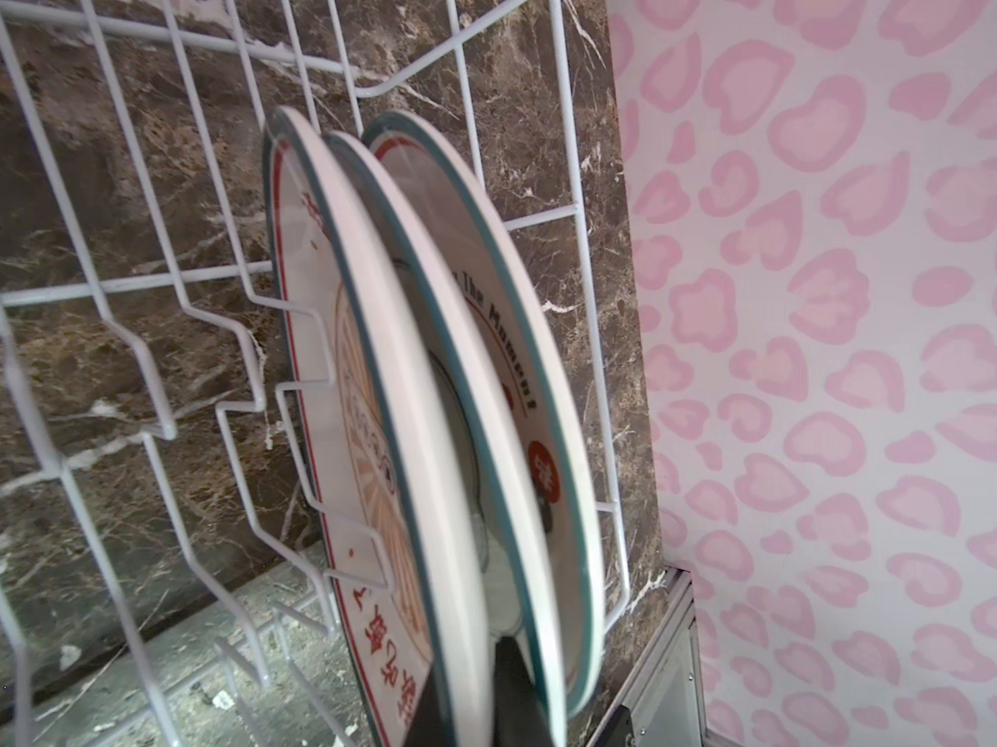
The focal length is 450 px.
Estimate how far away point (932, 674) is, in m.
0.502
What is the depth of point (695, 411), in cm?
58.4
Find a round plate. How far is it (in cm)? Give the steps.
Position in the image: (514, 338)
Edge pixels: (414, 116), (602, 640)
Span in the image = sqrt((602 - 414)^2 + (640 - 116)^2) = 557 px
Actual span: about 11.7 cm
Depth = focal length * actual span / span in the image = 450 * 11.7 / 557 = 9.5 cm
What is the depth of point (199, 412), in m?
0.203
